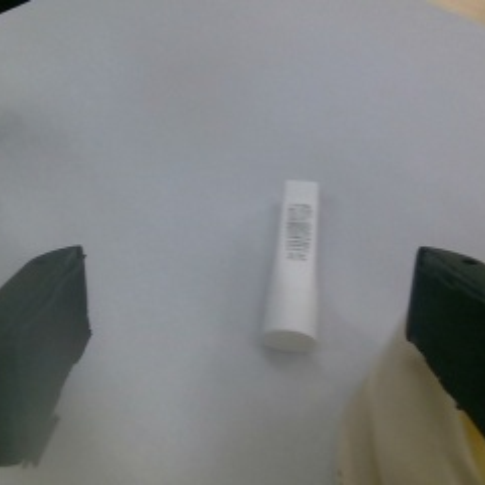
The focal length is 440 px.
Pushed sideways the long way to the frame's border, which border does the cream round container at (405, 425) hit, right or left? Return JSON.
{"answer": "left"}
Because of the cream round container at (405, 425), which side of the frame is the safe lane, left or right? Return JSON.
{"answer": "left"}
